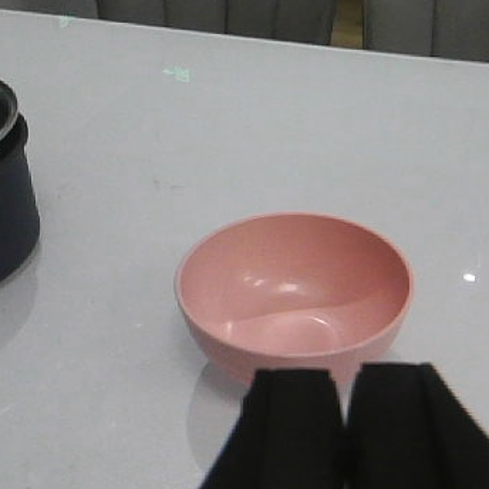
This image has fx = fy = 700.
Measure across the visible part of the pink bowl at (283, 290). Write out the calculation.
Actual span ≈ 13.0 cm
Edges: (178, 297), (410, 297)
Span in pixels = 410 − 178 = 232 px
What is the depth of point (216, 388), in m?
0.403
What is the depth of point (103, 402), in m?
0.391
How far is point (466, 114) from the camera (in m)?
0.750
